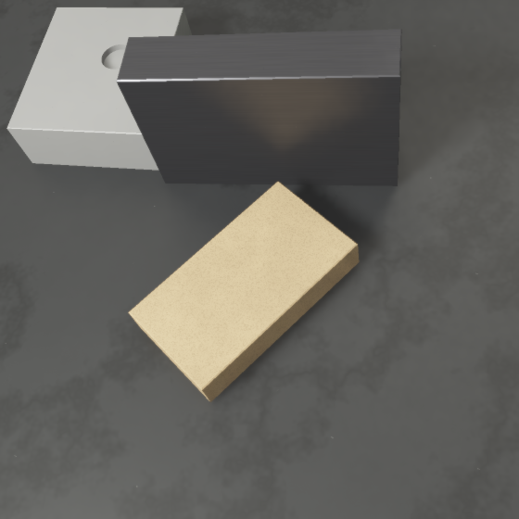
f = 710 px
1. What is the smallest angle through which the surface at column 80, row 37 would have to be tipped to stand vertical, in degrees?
90°
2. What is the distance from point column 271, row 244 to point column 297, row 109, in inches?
3.8 inches
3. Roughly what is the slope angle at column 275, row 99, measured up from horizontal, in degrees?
90°
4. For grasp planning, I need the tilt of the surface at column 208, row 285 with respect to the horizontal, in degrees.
0°
